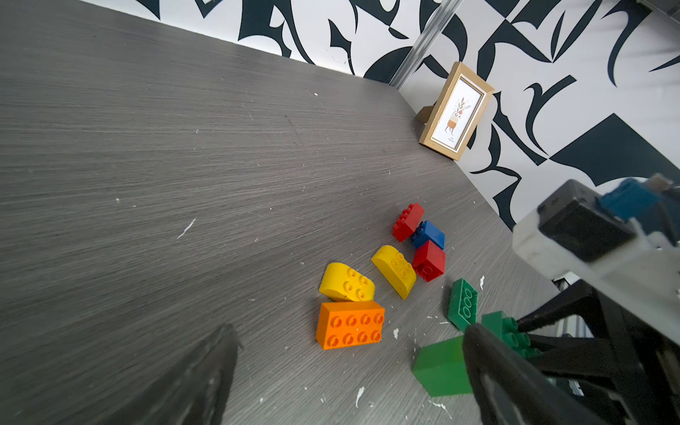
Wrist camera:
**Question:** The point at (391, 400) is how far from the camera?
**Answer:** 22.8 centimetres

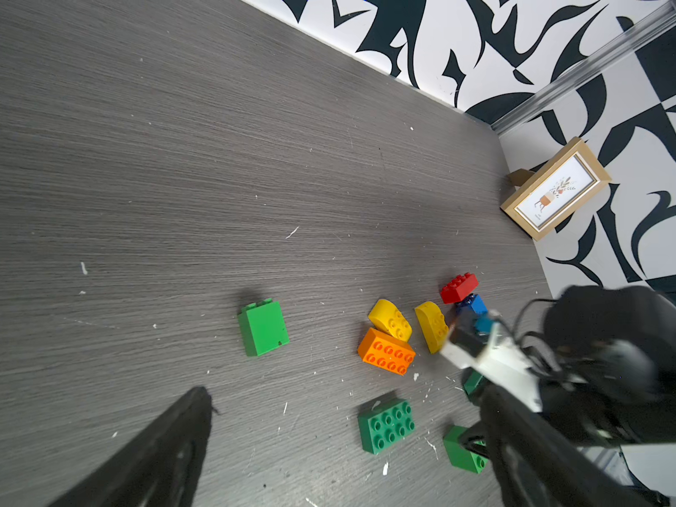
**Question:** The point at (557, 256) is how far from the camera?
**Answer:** 72.5 centimetres

